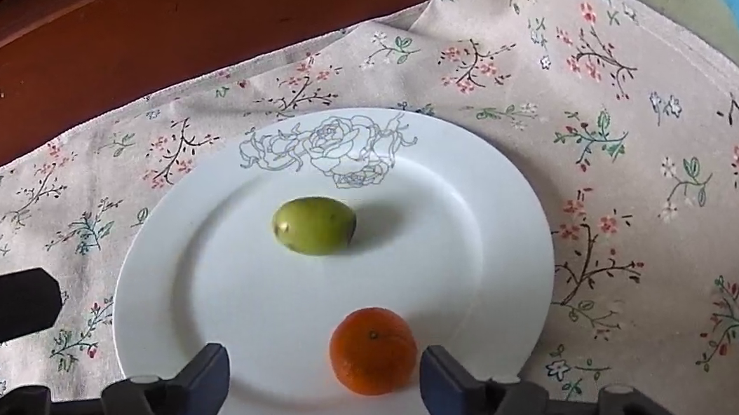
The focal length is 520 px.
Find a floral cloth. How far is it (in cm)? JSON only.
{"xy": [723, 272], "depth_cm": 16.9}
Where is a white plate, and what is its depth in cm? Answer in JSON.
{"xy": [451, 244], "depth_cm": 22.9}
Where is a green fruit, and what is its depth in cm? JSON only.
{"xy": [315, 225], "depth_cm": 23.3}
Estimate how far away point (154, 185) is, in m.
0.32
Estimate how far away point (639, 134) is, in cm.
22.0
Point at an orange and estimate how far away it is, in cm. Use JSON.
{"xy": [373, 351], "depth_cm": 17.9}
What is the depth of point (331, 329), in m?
0.22
